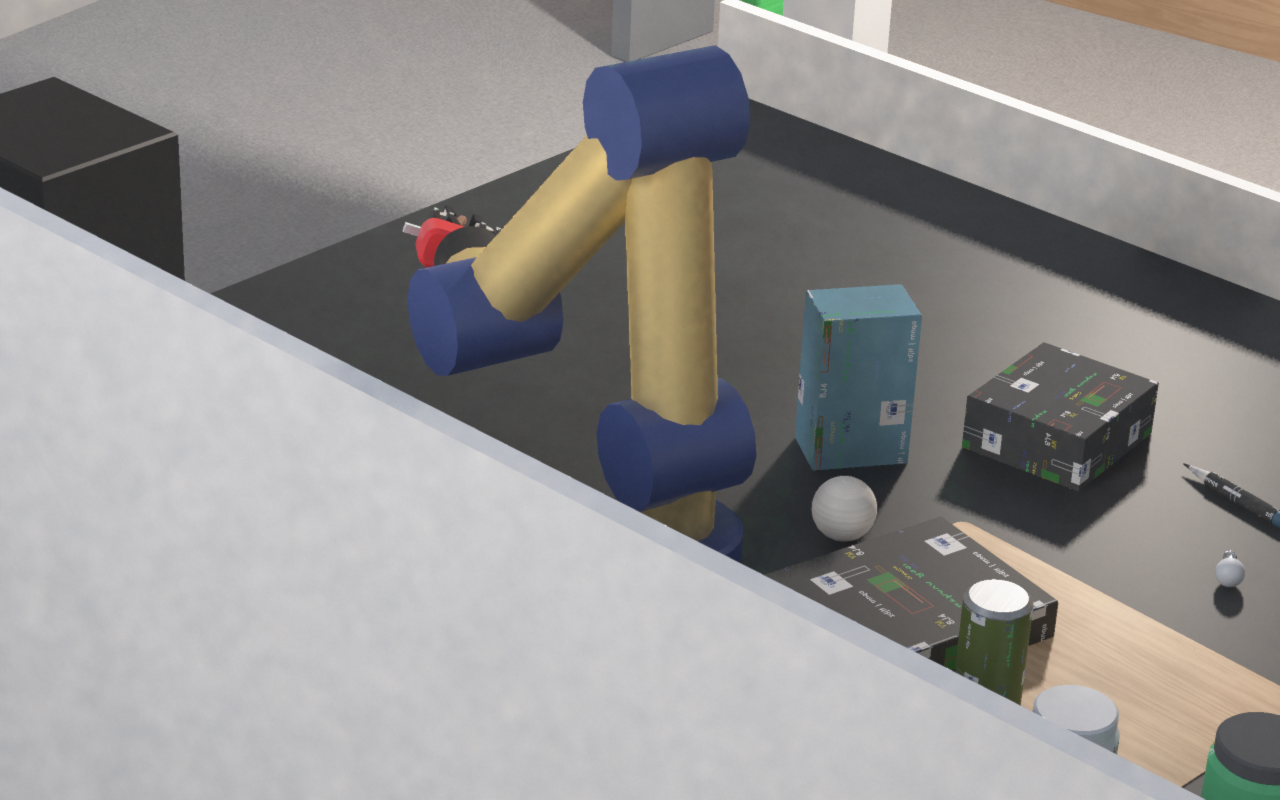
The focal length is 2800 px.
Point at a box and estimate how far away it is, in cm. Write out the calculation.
Pixel: (857, 376)
Edge pixels: (851, 467), (865, 287)
Size in the image = sqrt((865 - 851)^2 + (467 - 287)^2) = 181 px
True size: about 16.5 cm
Depth = focal length * true size / size in the image = 2800 * 16.5 / 181 = 255.2 cm
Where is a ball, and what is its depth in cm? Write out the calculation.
Pixel: (844, 508)
Edge pixels: (844, 476), (844, 541)
Size in the image = 541 - 476 = 65 px
True size: about 5.6 cm
Depth = focal length * true size / size in the image = 2800 * 5.6 / 65 = 241.2 cm
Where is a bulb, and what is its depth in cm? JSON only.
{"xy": [1230, 570], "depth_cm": 238.5}
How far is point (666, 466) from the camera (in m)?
2.296
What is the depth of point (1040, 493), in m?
2.526
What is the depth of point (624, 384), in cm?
267.5
